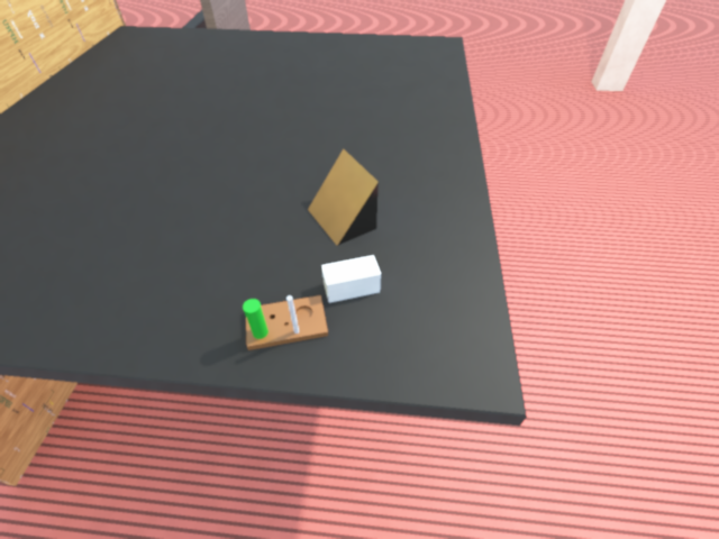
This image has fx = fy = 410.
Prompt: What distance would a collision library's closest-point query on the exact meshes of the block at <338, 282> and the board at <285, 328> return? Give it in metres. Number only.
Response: 0.009

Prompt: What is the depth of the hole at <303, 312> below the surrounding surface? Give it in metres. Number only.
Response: 0.005

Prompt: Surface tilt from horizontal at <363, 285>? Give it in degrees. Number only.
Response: 90

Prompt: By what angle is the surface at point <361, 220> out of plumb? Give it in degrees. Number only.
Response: 1

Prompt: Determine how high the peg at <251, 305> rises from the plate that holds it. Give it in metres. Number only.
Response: 0.056

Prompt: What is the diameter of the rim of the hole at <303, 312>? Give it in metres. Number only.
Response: 0.023

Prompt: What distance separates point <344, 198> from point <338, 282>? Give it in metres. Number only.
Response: 0.160

